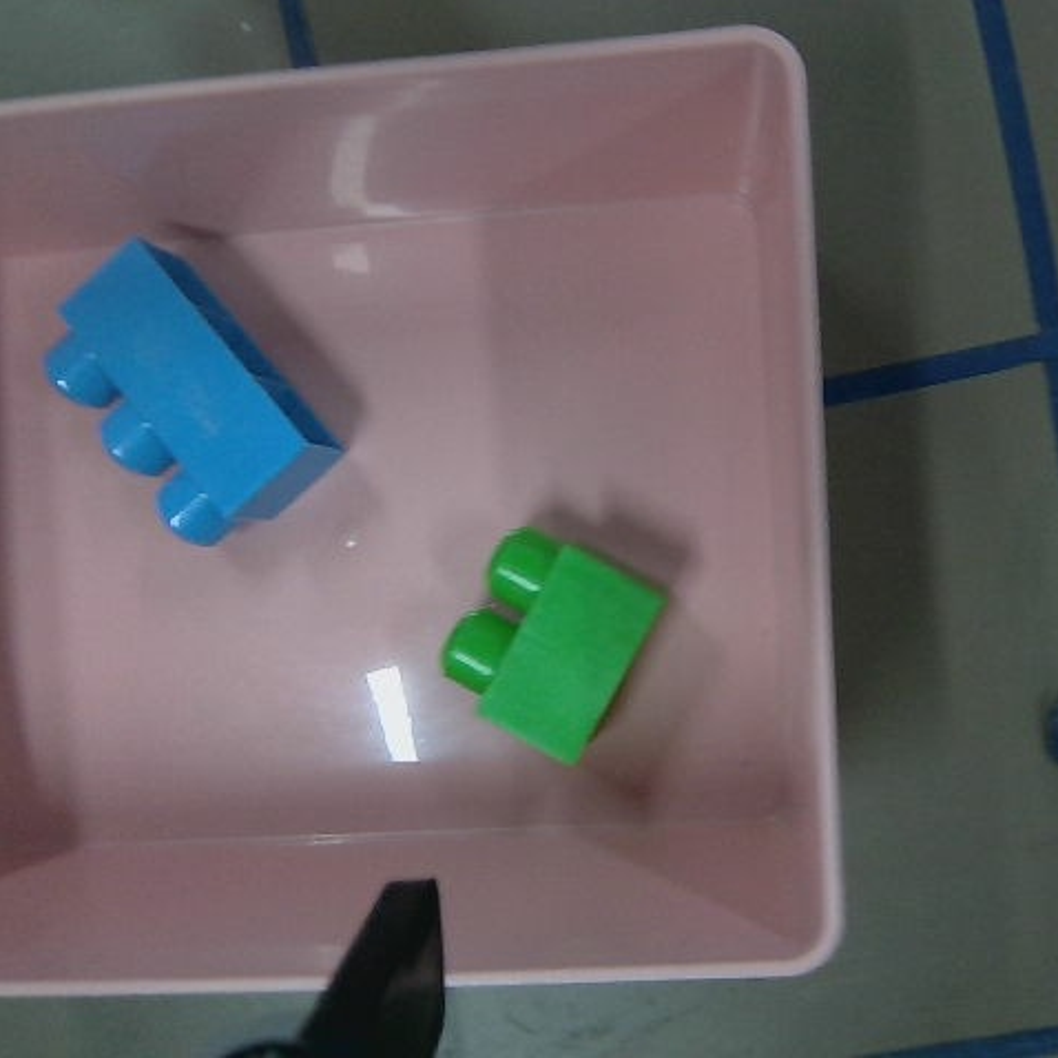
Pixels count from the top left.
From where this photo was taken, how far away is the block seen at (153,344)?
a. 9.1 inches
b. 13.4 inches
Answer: b.
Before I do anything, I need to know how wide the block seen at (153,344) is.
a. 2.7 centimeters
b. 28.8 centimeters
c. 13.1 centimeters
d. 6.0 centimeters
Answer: d.
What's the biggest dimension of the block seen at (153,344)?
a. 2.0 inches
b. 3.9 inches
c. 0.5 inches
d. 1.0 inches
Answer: b.
